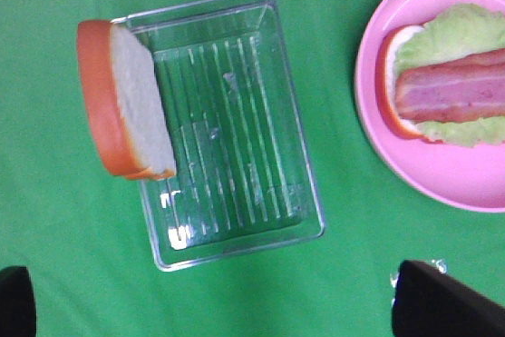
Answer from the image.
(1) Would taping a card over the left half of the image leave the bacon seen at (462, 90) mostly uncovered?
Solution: yes
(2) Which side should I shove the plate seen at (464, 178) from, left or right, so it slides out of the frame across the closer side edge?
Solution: left
